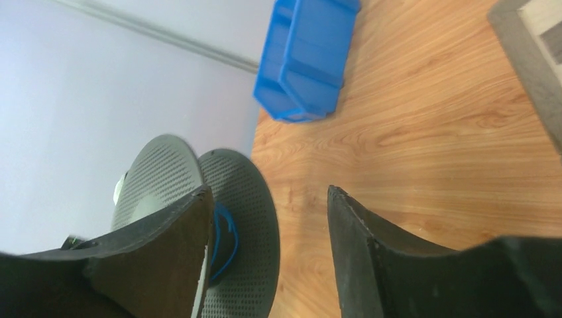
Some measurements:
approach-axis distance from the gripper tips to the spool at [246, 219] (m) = 0.03
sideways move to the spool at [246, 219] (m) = left by 0.02
